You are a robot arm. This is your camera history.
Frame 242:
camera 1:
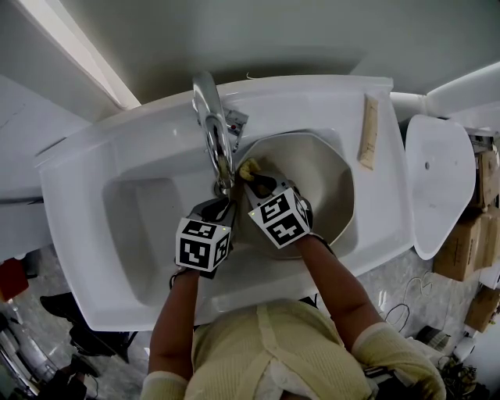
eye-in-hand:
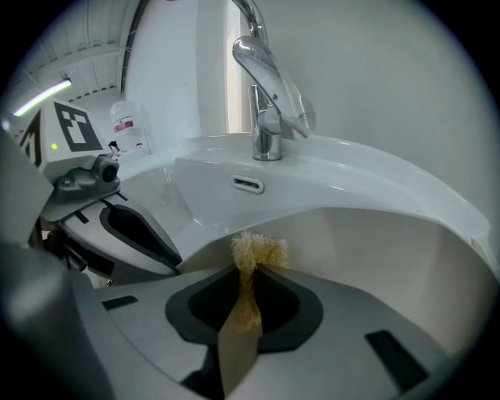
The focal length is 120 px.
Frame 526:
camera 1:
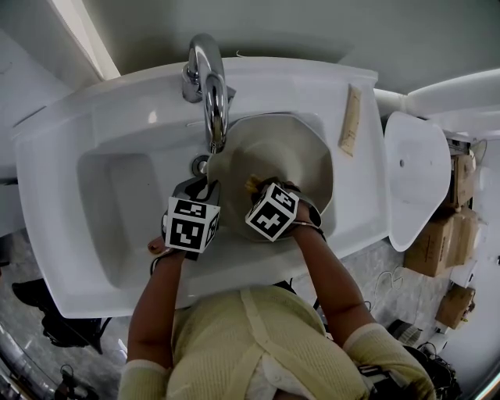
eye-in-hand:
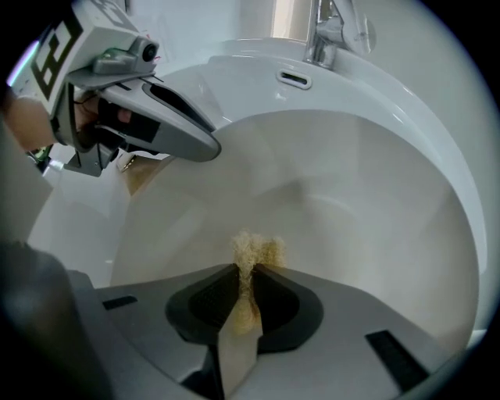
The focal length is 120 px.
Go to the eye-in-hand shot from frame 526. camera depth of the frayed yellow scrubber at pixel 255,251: 4.5 inches.
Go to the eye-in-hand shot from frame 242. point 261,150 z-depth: 6.7 inches.
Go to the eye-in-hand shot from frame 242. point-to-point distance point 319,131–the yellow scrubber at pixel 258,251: 13.2 inches.
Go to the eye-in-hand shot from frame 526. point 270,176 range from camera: 5.6 inches.
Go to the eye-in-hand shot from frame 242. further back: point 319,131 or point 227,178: Point 319,131.
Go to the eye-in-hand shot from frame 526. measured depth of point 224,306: 3.0 inches.
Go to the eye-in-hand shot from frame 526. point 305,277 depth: 2.8 inches.
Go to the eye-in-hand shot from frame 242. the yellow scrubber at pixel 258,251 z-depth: 4.5 inches.
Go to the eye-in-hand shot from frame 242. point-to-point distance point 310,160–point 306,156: 0.5 inches.
